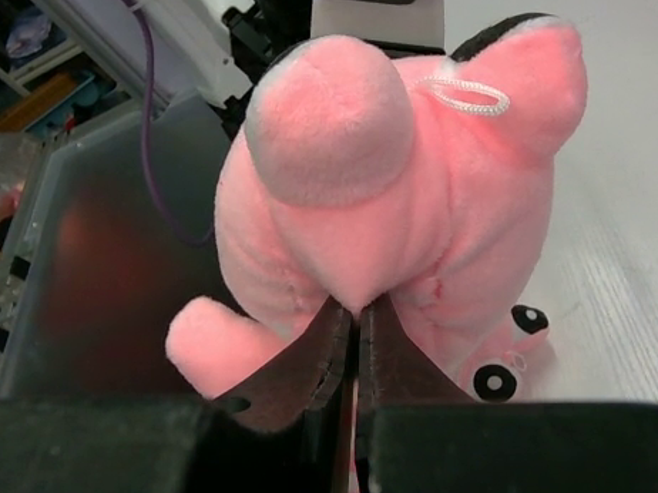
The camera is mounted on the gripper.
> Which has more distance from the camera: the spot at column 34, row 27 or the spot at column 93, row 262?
The spot at column 34, row 27.
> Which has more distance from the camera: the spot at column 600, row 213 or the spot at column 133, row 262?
The spot at column 133, row 262.
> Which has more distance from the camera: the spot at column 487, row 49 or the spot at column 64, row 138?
The spot at column 64, row 138.
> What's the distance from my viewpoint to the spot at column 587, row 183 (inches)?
~19.7 inches.
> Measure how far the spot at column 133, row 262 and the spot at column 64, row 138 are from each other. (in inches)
~16.8 inches.
